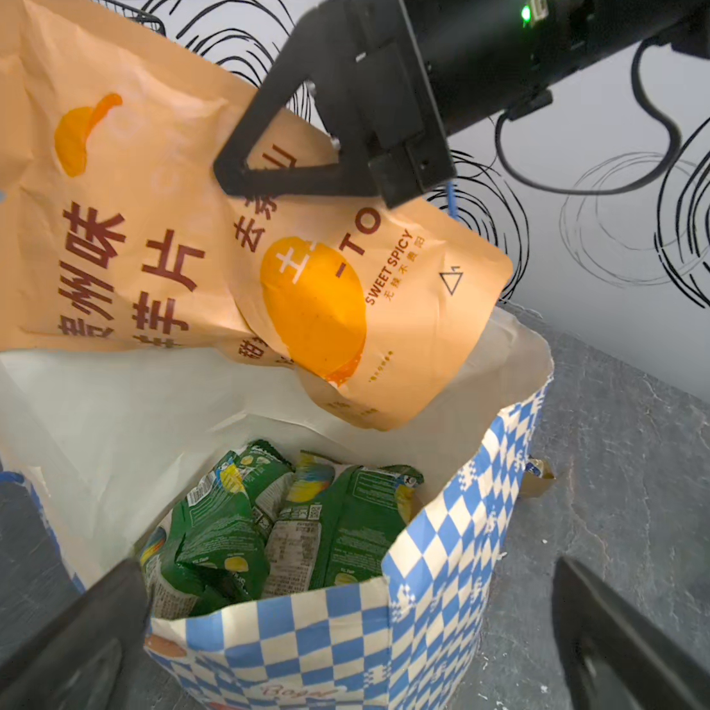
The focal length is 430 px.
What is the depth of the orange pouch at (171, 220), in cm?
22.4
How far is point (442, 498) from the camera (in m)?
0.179
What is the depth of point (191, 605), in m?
0.324
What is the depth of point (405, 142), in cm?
17.1
